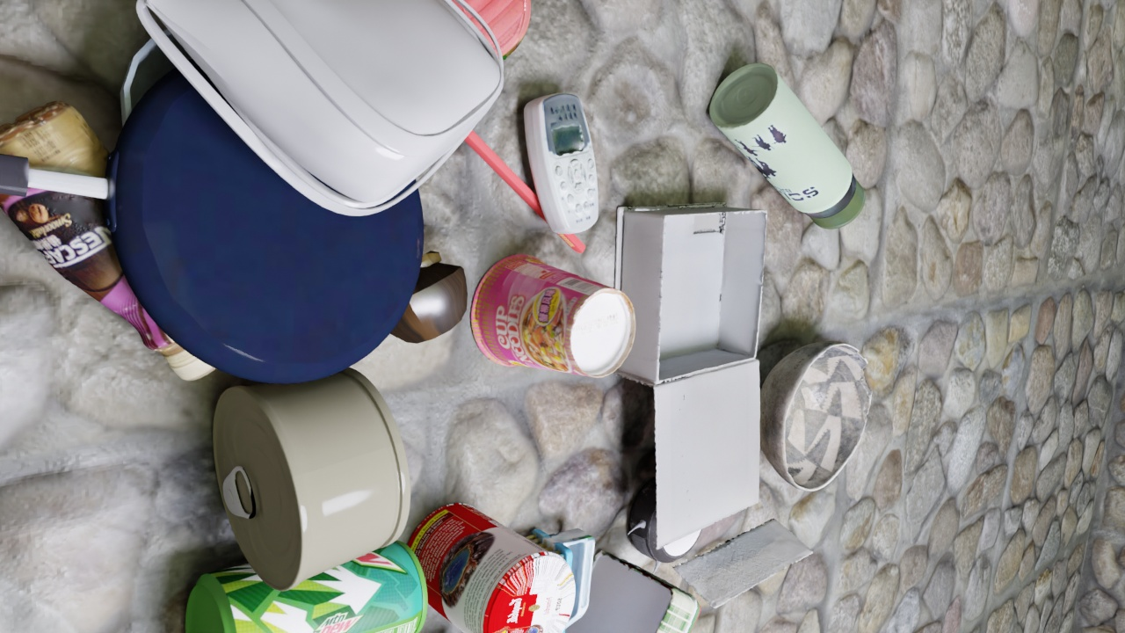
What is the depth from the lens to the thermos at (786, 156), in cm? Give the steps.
Edges: (726, 76), (856, 217)
True size across the line of sight ~ 20.4 cm
Size in pixels = sqrt((856 - 726)**2 + (217 - 76)**2) = 192 px
Focal length ~ 810 px
Depth = focal length * true size / size in pixels = 810 * 20.4 / 192 = 86.1 cm
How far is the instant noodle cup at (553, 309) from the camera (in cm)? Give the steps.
Edges: (470, 316), (635, 316)
True size across the line of sight ~ 13.3 cm
Size in pixels = 635 - 470 = 165 px
Depth = focal length * true size / size in pixels = 810 * 13.3 / 165 = 65.3 cm
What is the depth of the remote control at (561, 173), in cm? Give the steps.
Edges: (548, 95), (576, 233)
True size across the line of sight ~ 11.6 cm
Size in pixels = sqrt((576 - 548)**2 + (233 - 95)**2) = 141 px
Depth = focal length * true size / size in pixels = 810 * 11.6 / 141 = 66.6 cm
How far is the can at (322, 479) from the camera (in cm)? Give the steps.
Edges: (285, 384), (285, 590)
True size across the line of sight ~ 13.2 cm
Size in pixels = 590 - 384 = 206 px
Depth = focal length * true size / size in pixels = 810 * 13.2 / 206 = 51.9 cm
